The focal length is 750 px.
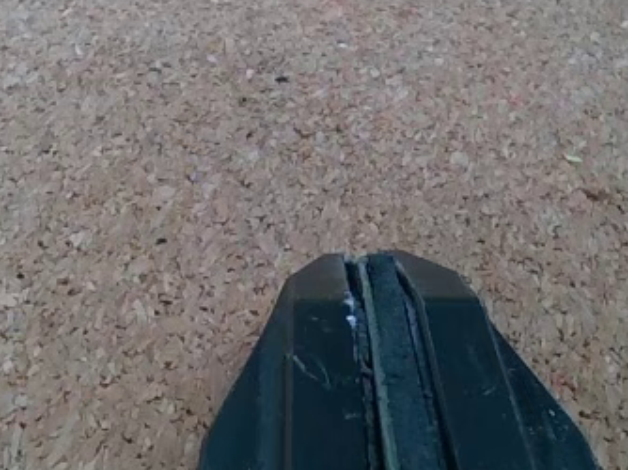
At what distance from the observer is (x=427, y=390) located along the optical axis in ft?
0.228

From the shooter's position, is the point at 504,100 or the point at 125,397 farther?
the point at 504,100

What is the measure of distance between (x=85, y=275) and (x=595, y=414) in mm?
74

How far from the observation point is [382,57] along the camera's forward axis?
0.470 ft

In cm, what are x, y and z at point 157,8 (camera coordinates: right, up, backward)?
(-3.3, 4.7, -15.0)

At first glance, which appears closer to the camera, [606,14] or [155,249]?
[155,249]

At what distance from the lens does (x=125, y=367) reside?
10.0 centimetres

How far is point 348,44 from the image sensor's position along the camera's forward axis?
0.477 feet

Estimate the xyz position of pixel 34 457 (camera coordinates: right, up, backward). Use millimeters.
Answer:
(-35, -28, -91)

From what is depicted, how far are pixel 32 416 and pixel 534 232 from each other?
0.257 feet

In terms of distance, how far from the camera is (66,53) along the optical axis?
14.0cm

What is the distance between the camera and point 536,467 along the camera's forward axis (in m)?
0.064

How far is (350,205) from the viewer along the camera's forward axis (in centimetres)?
11.9

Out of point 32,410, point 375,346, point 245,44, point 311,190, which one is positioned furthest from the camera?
point 245,44

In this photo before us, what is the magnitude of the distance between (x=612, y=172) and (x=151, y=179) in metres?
0.077

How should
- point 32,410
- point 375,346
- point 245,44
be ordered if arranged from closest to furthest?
1. point 375,346
2. point 32,410
3. point 245,44

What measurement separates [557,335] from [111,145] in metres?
0.078

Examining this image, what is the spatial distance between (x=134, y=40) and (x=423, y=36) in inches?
2.26

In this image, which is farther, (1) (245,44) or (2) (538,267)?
(1) (245,44)

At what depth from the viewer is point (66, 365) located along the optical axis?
0.326 ft

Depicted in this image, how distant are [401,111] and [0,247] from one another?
0.235 ft

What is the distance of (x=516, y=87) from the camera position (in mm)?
139

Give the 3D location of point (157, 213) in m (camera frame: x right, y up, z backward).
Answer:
(-0.025, 0.003, -0.117)
